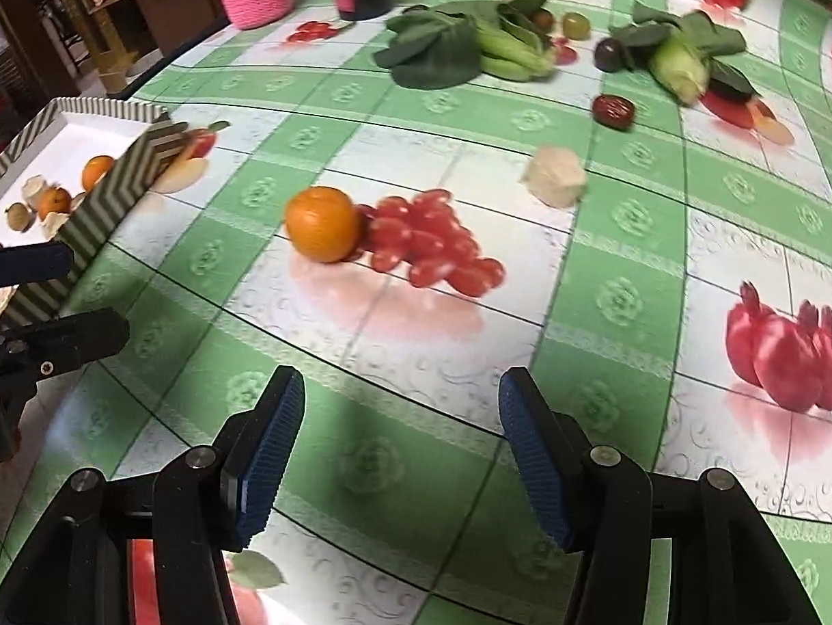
If the beige chunk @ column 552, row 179 tows the orange @ column 321, row 217 behind it, which way is the pair heading in the image, left or right?
Answer: right
Scanning the image column by column from left to right, which do you reach first, the beige chunk or the orange @ column 321, row 217?
Answer: the orange
